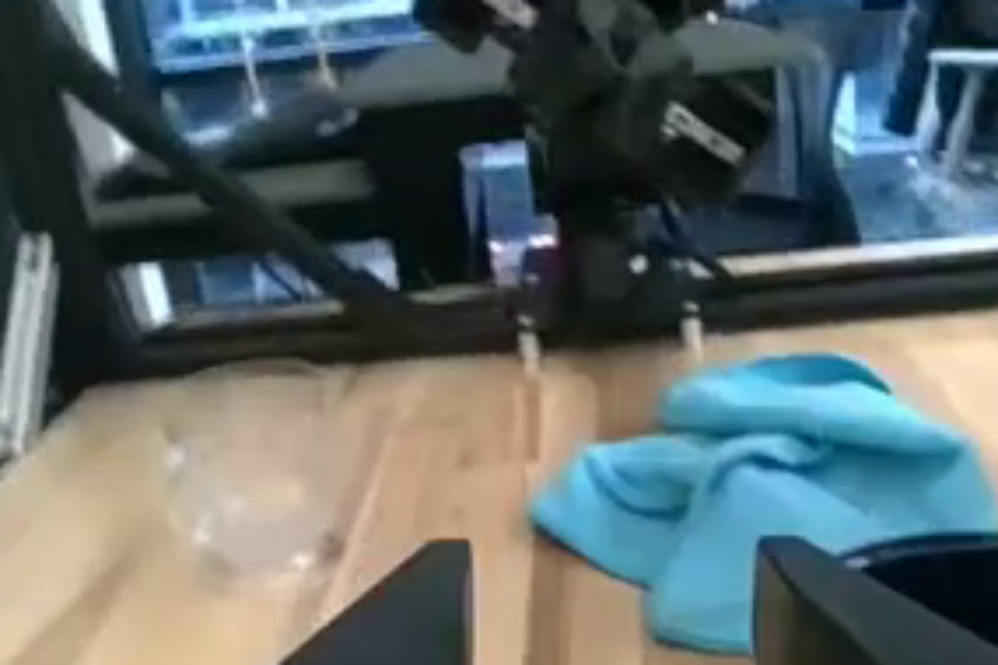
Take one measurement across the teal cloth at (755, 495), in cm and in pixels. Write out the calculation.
Real size ≈ 16.0 cm
Edge pixels: (603, 567), (922, 416)
Size in the image = sqrt((922 - 603)^2 + (567 - 416)^2) = 353 px
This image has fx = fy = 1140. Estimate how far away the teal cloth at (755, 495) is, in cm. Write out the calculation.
Distance = focal length * real size / size in the image = 1140 * 16.0 / 353 = 51.7 cm
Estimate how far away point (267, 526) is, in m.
0.543
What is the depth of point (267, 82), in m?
3.633
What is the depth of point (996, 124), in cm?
334.5
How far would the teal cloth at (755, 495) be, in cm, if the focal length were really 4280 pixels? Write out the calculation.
Distance = focal length * real size / size in the image = 4280 * 16.0 / 353 = 194.0 cm
